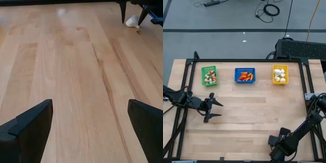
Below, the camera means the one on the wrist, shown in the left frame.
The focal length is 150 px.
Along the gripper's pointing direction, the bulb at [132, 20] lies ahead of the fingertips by 37.5 centimeters.
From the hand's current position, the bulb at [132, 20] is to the right.
